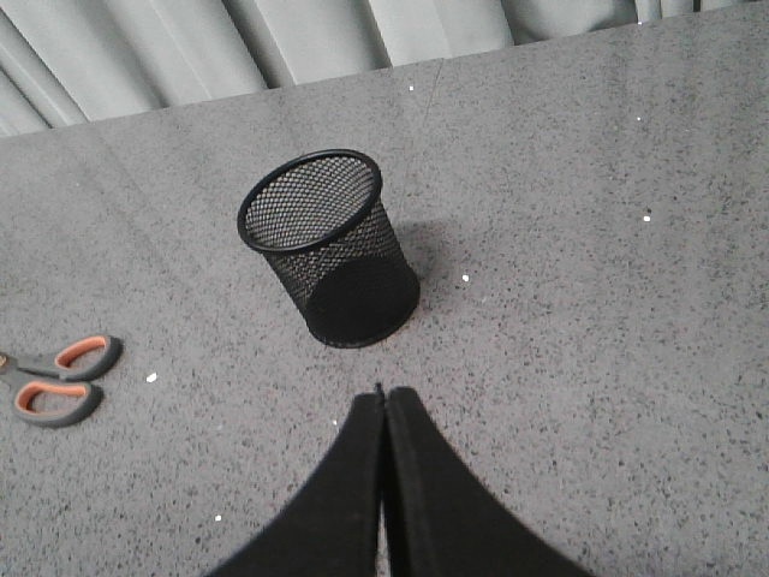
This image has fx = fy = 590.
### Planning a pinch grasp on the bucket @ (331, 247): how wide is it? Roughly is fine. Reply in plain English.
About 7 cm.

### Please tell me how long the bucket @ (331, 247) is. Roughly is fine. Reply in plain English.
12 cm, roughly.

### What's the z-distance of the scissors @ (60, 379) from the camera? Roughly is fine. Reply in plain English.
Close to 44 cm.

